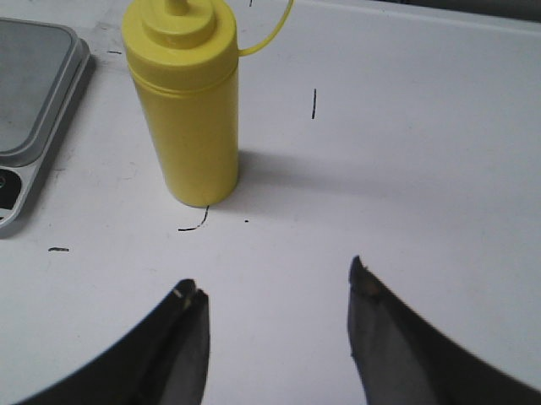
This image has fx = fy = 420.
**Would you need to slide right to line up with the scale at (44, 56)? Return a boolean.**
False

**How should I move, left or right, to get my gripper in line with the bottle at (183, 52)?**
Left

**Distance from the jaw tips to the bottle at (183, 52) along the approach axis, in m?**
0.127 metres

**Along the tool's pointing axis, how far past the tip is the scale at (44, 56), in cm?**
28.7 centimetres

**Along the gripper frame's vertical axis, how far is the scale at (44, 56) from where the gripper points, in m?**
Up by 0.053 metres

